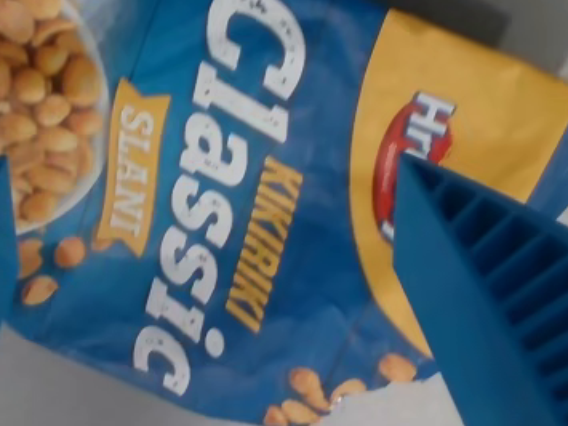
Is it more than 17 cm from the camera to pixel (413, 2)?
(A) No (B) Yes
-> B
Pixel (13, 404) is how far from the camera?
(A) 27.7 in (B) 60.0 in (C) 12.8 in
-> C
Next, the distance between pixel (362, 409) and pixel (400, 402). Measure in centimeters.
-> 1.3 cm
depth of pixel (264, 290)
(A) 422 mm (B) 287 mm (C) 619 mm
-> B
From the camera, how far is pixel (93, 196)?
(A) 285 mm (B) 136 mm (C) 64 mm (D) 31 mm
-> A
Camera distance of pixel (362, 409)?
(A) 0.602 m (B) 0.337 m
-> B
